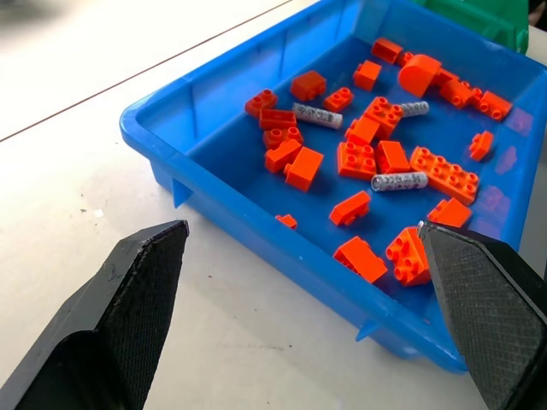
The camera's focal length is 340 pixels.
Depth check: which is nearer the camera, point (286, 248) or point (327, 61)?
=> Point (286, 248).
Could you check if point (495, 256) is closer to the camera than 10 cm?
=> Yes.
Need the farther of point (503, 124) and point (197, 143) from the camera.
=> Point (503, 124).
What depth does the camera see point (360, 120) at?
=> About 28.5 cm.
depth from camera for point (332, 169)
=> About 26.5 cm.
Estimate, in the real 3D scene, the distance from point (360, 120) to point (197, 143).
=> About 13.7 cm.
